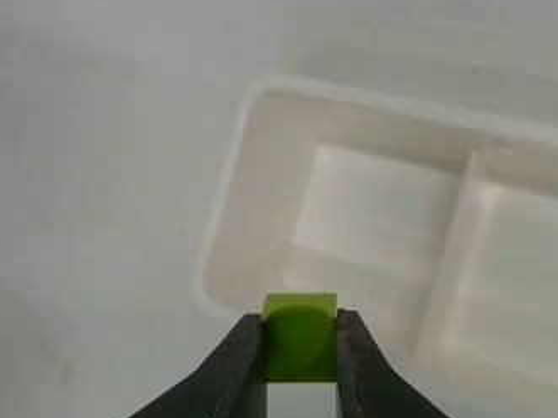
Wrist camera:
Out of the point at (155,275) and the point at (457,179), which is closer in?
point at (457,179)

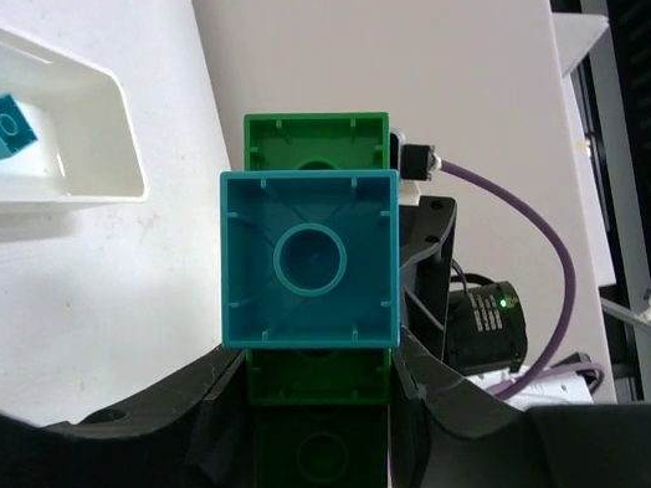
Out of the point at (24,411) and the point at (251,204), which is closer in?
point at (251,204)

